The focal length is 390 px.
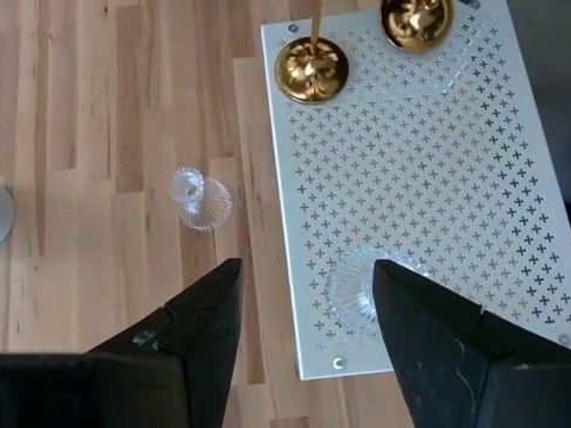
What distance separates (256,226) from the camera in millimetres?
483

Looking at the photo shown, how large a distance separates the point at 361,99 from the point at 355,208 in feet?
0.334

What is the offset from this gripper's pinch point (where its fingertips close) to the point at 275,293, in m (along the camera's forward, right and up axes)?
(0.355, -0.019, -0.075)

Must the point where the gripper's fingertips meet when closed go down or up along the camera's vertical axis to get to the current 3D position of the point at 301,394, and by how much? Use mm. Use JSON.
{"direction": "down", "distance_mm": 186}

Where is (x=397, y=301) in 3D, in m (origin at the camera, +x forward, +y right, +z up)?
(0.089, 0.026, -0.020)

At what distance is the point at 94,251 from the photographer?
1.579ft

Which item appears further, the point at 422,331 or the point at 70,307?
the point at 70,307

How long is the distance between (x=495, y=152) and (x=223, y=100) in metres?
0.342

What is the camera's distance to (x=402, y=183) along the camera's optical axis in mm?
331

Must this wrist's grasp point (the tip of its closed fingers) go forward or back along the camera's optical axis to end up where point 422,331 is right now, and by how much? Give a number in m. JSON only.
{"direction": "back", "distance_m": 0.032}

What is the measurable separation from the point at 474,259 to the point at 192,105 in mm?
396

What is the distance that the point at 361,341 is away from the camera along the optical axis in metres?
0.302

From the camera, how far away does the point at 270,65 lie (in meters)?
0.359

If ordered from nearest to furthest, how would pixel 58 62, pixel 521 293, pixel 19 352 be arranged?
pixel 521 293
pixel 19 352
pixel 58 62

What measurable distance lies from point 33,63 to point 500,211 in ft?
2.057

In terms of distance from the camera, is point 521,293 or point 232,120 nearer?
point 521,293

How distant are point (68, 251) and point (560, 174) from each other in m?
0.824

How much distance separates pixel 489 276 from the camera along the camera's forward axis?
31.1 centimetres

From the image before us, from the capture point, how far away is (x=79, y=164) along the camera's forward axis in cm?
50.9

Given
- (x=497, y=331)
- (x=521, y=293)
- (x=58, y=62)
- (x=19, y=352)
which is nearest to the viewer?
(x=497, y=331)

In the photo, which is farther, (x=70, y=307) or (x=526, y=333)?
(x=70, y=307)

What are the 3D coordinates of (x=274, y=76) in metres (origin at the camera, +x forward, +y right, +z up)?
(0.354, -0.011, 0.126)

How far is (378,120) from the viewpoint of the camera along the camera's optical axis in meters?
0.344

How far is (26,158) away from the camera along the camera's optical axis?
0.512m

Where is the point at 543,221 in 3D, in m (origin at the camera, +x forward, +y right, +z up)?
(0.320, 0.211, -0.006)

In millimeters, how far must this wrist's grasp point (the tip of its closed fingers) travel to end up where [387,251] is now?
222

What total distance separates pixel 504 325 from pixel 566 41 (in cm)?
91.2
